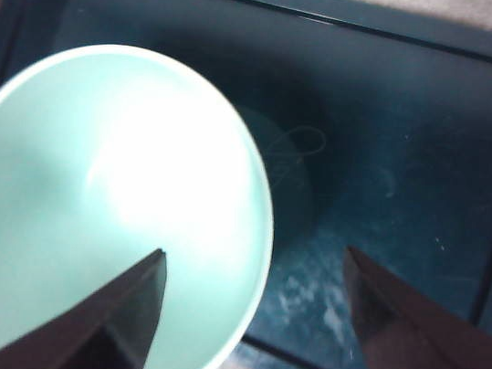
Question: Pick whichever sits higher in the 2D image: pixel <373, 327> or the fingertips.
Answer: the fingertips

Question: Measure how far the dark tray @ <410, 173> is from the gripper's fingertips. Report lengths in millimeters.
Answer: 85

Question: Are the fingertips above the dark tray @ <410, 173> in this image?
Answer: no

